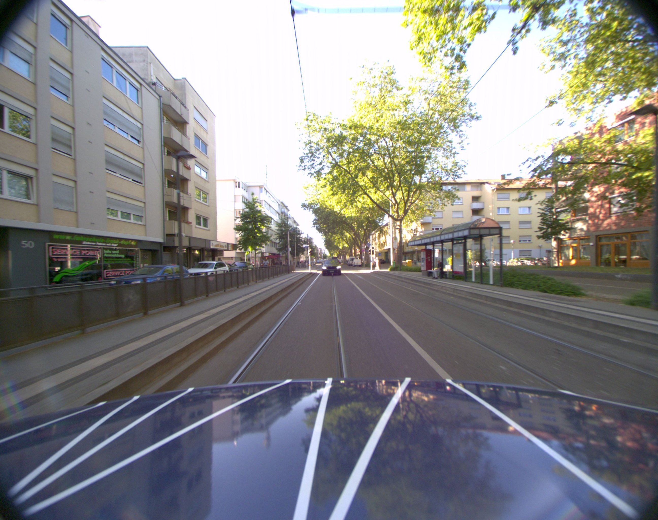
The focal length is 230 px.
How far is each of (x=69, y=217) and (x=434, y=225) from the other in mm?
48829

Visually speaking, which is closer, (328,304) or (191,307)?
(191,307)

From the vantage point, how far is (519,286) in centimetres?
942

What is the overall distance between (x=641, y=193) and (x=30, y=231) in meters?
32.5

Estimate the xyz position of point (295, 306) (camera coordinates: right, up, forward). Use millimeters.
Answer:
(-1299, -1642, 8708)

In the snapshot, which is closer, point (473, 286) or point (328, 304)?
point (328, 304)

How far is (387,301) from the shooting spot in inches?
368

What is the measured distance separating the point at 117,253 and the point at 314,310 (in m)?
14.9

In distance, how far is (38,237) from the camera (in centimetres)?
1080

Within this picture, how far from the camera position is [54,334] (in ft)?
12.7

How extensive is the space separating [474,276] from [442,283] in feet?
5.07

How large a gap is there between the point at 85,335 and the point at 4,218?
35.8 ft

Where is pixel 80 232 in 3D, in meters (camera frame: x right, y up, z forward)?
(-13.39, 1.60, 12.37)

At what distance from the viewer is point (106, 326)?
186 inches

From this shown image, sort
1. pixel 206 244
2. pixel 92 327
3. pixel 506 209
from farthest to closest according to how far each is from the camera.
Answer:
pixel 506 209
pixel 206 244
pixel 92 327

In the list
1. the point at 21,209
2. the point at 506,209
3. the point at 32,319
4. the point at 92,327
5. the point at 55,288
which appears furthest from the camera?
the point at 506,209

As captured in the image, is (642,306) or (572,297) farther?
(572,297)

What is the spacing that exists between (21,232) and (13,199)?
4.79 ft

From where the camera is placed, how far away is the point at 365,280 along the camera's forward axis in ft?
62.1

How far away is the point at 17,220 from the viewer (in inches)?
395

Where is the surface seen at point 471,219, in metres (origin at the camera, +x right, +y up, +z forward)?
(28.06, 8.59, 46.08)

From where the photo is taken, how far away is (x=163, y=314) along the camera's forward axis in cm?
648

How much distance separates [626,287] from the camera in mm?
10964
